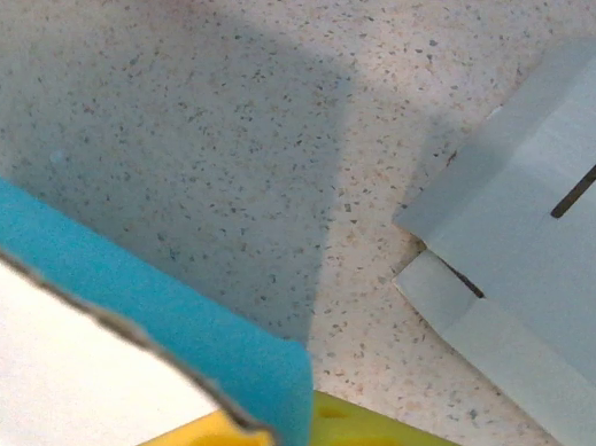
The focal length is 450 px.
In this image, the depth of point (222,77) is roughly 26cm.
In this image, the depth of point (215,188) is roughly 24cm.
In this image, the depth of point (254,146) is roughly 24cm.
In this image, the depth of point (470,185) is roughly 21cm.
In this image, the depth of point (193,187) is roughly 24cm.
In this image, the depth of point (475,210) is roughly 20cm.
